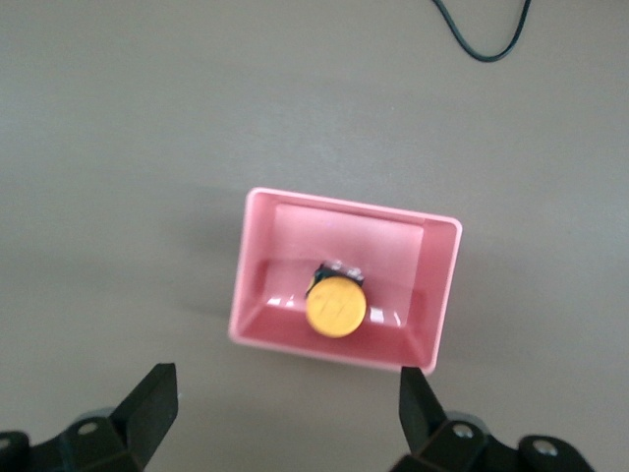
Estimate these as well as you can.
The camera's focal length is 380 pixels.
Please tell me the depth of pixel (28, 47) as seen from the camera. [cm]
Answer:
about 31.9 cm
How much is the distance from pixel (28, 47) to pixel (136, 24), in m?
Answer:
about 0.095 m
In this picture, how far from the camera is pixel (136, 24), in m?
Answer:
about 0.313 m
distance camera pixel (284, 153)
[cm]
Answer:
about 31.7 cm
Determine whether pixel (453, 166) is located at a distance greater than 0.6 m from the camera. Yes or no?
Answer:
no
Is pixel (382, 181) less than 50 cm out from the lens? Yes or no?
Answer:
yes
